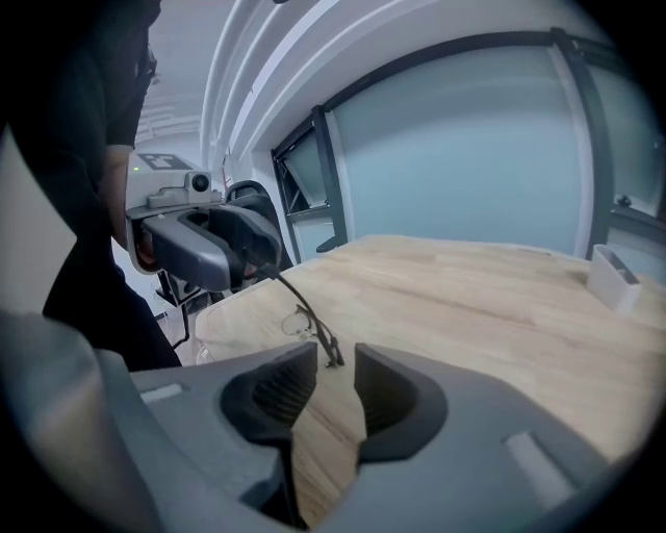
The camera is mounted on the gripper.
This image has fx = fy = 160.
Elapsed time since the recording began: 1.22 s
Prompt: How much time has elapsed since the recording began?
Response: The elapsed time since the recording began is 1.22 seconds.

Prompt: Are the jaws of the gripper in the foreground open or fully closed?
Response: They are open.

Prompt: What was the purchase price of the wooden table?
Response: The photo cannot show that.

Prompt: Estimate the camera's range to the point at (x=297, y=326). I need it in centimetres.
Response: approximately 24.7 centimetres

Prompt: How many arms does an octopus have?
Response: An octopus has eight arms.

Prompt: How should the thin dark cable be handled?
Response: It should be gripped gently and moved without sharp bending or hard pulling.

